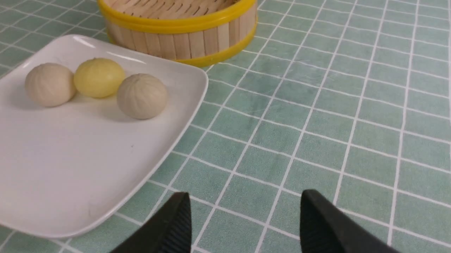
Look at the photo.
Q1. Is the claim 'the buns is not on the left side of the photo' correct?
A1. no

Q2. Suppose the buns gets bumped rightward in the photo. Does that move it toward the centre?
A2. yes

